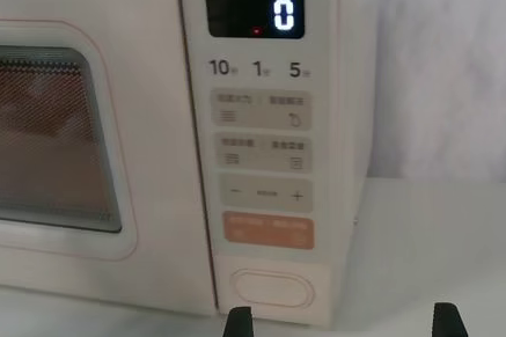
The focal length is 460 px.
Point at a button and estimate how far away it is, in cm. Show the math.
Position in the image: (271, 288)
Edges: (234, 284), (314, 293)
Size in the image = √((314 - 234)² + (293 - 284)²) = 81 px
Real size ≈ 5.4 cm
Depth = focal length × real size / size in the image = 460 × 5.4 / 81 = 30.7 cm
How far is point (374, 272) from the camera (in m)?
0.39
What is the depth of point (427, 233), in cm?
44.9
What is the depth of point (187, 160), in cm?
27.5
